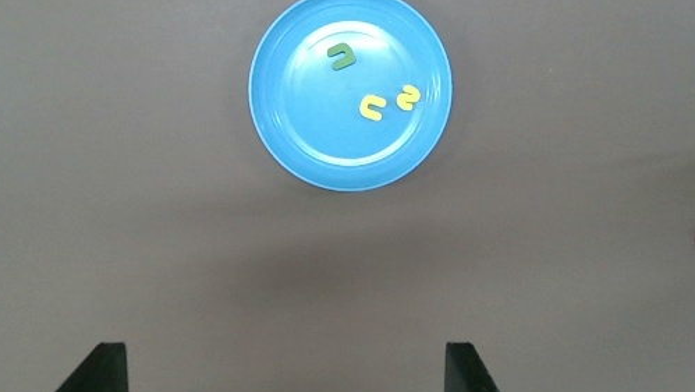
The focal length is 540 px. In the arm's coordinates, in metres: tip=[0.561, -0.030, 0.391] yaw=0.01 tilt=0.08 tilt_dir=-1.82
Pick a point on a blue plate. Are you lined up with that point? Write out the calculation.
Blue plate: pixel (334, 140)
Where the gripper would land: (320, 147)
Offset right in the image ≈ 0.015 m
Offset up in the image ≈ 0.007 m
Image right, in the arm's axes = (cos(yaw), sin(yaw)) = (cos(0.01), sin(0.01)) = (1.000, 0.010)
Image up, in the arm's axes = (-sin(yaw), cos(yaw)) = (-0.010, 1.000)
Move = offset right × image right + offset up × image up = 0.015 × (1.000, 0.010) + 0.007 × (-0.010, 1.000) = (0.015, 0.007) m
Goal = tip + move = (0.561, -0.030) + (0.015, 0.007) = (0.576, -0.023) m
Distance to move = √(0.015² + 0.007²) = 0.017 m
Lined up (within 0.02 m)? 0.017 < 0.02, so yes
